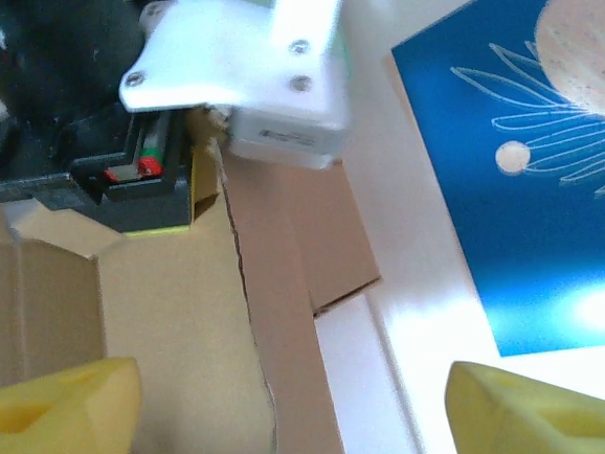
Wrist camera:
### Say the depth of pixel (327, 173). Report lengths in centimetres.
Approximately 46.2 cm

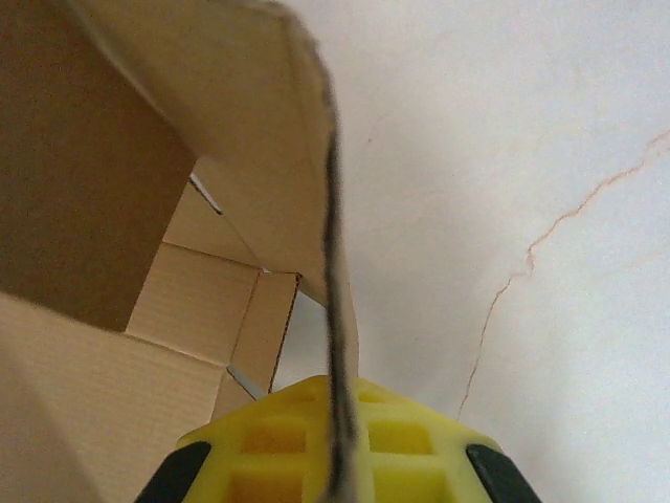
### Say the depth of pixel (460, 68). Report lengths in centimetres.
Approximately 20.2 cm

